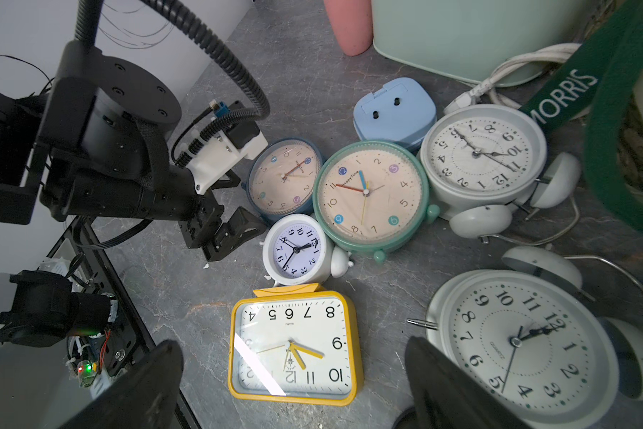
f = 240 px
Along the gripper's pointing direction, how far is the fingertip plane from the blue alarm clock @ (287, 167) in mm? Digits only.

288

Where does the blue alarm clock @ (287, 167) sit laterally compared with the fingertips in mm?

left 12

